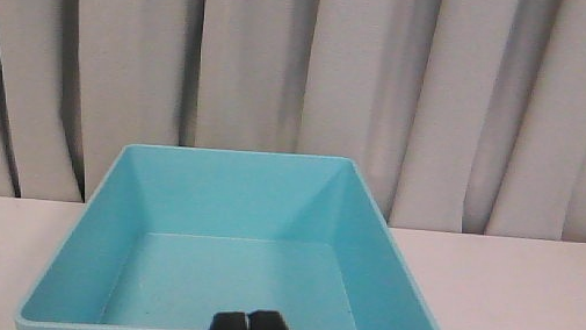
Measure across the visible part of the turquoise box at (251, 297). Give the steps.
Physical span ≈ 23.6 cm
Edges: (23, 300), (421, 296)
Span in the image = sqrt((421 - 23)^2 + (300 - 296)^2) = 398 px
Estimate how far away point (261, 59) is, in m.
0.59
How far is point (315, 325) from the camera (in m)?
0.49
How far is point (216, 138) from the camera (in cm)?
61.6
